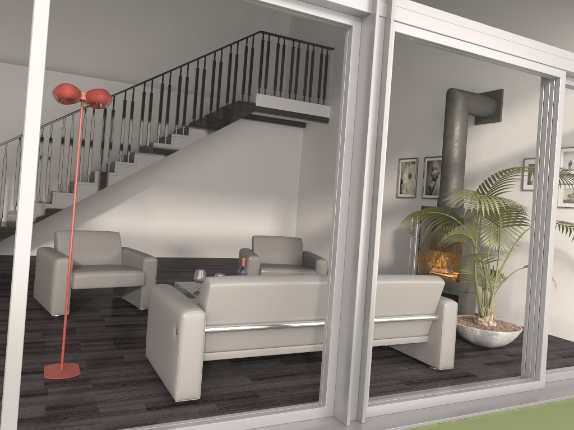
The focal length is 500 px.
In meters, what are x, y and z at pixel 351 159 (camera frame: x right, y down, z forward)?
(0.35, -0.20, 2.74)

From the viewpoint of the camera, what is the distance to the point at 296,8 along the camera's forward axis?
8.40 feet

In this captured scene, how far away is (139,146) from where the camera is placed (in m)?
7.76

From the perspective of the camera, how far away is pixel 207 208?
9293 millimetres

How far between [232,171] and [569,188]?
5952 millimetres

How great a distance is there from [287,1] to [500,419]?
2.63 metres

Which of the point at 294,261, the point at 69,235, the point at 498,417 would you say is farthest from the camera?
the point at 294,261

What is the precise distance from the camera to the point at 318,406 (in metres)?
2.70

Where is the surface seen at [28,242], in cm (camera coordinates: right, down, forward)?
(-102, 18, 196)

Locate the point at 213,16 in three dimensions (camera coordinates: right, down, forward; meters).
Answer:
(-1.52, -3.72, 10.29)

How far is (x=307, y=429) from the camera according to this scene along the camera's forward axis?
8.35ft

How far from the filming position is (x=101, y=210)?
27.7 ft

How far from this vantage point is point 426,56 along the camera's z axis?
277 inches

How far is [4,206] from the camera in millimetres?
7790

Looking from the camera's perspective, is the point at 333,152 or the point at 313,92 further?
the point at 313,92

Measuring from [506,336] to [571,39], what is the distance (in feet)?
10.3

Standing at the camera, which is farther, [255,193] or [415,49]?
[255,193]

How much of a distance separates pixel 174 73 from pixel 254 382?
7945 mm

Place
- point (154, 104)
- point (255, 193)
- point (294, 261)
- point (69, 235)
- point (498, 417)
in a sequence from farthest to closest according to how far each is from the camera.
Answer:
point (255, 193) → point (154, 104) → point (294, 261) → point (69, 235) → point (498, 417)

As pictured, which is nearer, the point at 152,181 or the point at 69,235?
the point at 69,235

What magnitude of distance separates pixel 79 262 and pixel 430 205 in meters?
4.45

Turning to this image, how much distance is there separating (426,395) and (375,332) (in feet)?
1.98

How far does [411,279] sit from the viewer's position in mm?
3494
